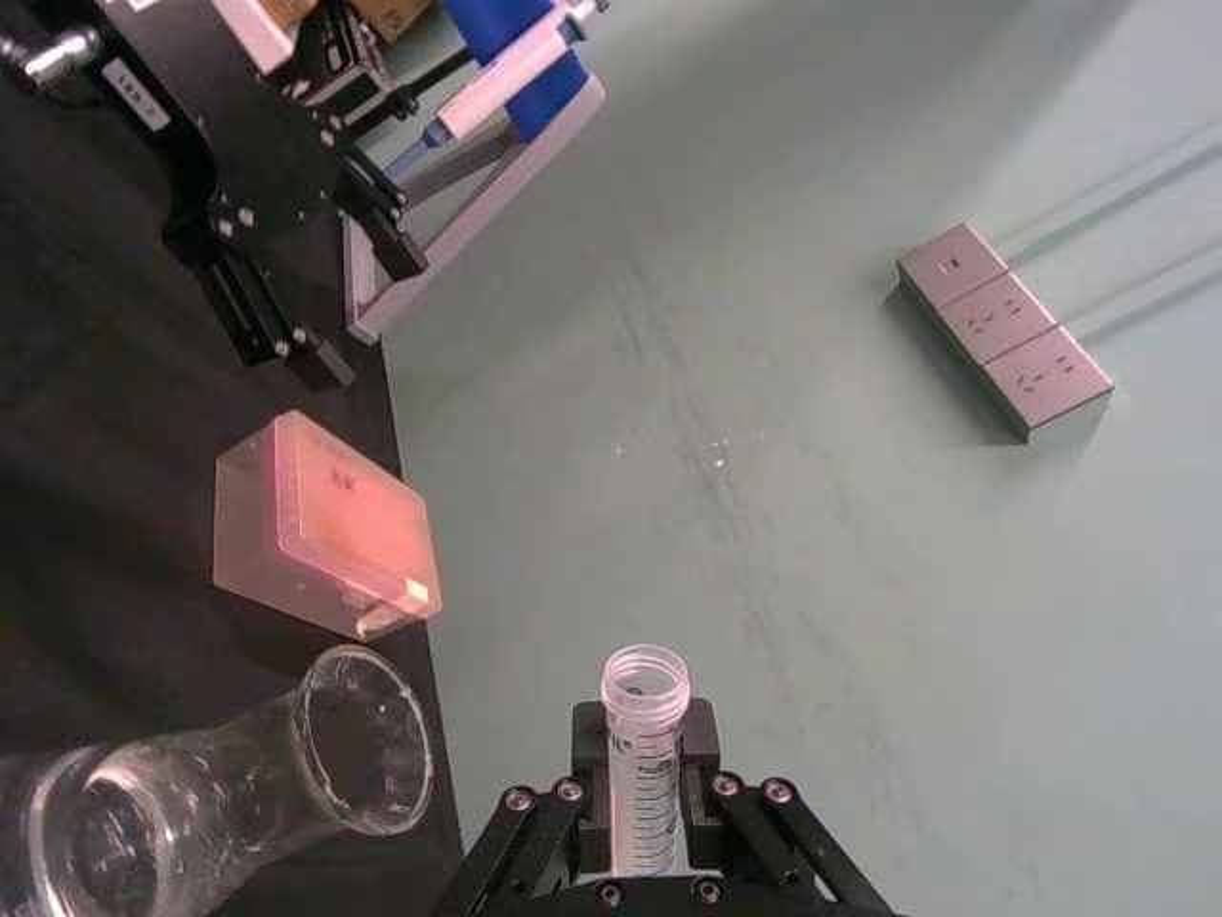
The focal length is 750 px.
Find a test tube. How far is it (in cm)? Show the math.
Pixel: (646, 692)
Edge pixels: (610, 761), (678, 761)
Size in the image = 678 - 610 = 68 px
Actual size ~ 1.3 cm
Depth = focal length * actual size / size in the image = 750 * 1.3 / 68 = 14.3 cm
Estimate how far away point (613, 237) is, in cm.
107.5
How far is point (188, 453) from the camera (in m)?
0.379
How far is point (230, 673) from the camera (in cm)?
34.1
